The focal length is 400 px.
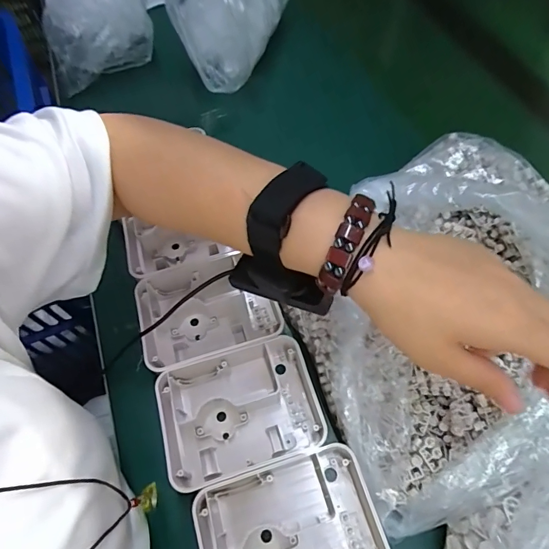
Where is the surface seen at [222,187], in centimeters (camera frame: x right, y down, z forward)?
(-3.2, -5.4, 25.0)

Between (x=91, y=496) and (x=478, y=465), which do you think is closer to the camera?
(x=91, y=496)

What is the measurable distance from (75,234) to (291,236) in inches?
5.64

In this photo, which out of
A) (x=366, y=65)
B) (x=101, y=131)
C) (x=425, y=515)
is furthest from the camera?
(x=366, y=65)

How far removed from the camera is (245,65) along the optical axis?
55.2cm

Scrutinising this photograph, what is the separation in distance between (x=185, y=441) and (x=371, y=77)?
0.720m

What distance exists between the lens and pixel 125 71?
601mm

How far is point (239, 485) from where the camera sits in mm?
326

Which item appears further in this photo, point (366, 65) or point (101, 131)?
point (366, 65)

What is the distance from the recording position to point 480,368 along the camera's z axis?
0.209 m

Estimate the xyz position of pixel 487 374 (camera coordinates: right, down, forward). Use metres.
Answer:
(0.111, 0.052, 0.210)

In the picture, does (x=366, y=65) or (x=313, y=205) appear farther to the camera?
(x=366, y=65)

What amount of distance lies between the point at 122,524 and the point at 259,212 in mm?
207

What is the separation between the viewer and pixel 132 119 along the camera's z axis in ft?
0.921

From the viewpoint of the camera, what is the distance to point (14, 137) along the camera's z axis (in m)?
0.229

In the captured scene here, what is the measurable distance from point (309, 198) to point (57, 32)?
519mm

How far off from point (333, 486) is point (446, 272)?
22.0 centimetres

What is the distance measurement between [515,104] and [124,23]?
70.4 centimetres

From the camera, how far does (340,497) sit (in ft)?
1.075

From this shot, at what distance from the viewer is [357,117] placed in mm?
843

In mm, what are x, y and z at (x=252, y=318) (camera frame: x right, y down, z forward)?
(-22, 45, 411)

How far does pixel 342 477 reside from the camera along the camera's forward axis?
33.4 cm

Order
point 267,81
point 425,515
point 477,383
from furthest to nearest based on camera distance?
1. point 267,81
2. point 425,515
3. point 477,383
